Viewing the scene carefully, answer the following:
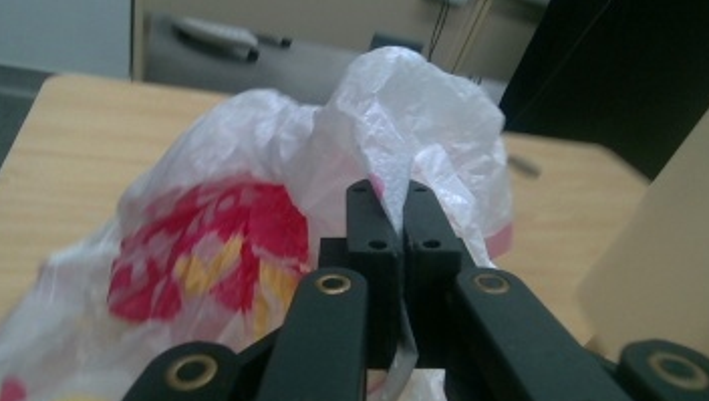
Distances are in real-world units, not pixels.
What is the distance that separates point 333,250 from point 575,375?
4.8 cm

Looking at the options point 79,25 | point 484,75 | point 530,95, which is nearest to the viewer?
point 79,25

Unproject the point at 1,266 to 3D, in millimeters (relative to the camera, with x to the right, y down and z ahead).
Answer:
(-201, 38, 241)

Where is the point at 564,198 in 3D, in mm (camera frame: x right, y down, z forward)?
(261, -3, 550)

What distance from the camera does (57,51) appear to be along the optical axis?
1.246 metres

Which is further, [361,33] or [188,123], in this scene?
[361,33]

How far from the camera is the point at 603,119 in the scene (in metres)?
1.382

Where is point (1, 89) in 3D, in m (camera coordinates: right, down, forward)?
(-1.039, -0.326, 1.234)

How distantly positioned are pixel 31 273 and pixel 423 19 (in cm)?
152.3

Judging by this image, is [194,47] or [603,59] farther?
[194,47]

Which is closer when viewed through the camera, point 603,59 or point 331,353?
point 331,353

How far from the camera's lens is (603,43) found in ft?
4.491

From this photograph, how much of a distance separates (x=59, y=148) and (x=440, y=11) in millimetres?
1452

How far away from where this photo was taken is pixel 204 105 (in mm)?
445

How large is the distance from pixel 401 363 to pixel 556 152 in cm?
66.3

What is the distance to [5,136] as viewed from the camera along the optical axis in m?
1.102

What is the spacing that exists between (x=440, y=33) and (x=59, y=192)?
1.512 metres

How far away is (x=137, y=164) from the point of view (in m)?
0.345

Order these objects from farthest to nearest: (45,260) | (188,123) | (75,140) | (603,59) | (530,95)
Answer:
(530,95) > (603,59) > (188,123) > (75,140) > (45,260)

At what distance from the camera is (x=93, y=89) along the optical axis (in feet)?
1.328

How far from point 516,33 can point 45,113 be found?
1.699m

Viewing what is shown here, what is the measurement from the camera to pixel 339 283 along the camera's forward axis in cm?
7.4

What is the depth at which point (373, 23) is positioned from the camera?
4.908 ft
